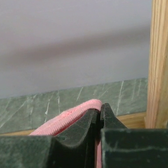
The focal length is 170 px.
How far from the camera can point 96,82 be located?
2.070 ft

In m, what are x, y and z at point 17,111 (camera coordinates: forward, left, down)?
(0.653, 0.234, 0.097)

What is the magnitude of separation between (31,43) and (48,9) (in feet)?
0.398

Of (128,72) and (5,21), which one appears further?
(128,72)

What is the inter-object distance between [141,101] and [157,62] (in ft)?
1.372

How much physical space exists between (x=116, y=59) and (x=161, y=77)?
1.334ft

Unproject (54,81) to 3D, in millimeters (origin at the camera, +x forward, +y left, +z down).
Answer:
(635, 103, -9)

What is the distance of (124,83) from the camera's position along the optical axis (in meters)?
0.608

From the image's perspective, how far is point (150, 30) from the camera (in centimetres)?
45.9

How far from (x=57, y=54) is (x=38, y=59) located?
63 mm

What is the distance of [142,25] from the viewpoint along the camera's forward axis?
0.449m

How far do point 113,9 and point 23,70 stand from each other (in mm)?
352

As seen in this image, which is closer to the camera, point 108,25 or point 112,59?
point 108,25

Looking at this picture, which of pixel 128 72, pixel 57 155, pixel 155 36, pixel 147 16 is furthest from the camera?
pixel 128 72

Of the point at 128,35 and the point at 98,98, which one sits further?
the point at 98,98

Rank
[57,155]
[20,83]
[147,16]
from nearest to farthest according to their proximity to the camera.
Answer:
[57,155]
[147,16]
[20,83]

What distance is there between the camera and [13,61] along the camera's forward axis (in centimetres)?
57.1

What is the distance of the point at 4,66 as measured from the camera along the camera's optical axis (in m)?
0.588

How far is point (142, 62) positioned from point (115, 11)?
0.662ft

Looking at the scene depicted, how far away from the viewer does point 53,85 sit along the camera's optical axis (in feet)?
2.140

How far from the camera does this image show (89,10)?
1.415ft

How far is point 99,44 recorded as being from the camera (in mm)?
507

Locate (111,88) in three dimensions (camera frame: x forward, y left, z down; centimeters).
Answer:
(60.9, -9.7, 1.6)
